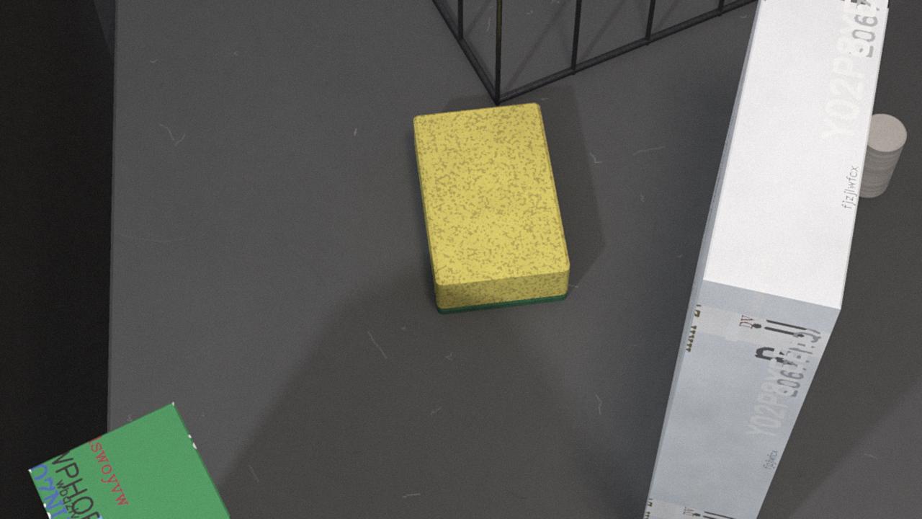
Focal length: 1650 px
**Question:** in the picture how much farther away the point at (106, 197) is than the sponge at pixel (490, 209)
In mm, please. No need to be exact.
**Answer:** 926

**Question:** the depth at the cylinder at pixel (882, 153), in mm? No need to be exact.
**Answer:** 923

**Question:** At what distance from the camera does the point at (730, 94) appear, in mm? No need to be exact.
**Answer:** 1002

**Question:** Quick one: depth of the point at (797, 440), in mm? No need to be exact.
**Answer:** 887

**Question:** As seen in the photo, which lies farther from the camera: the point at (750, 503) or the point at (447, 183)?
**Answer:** point at (447, 183)

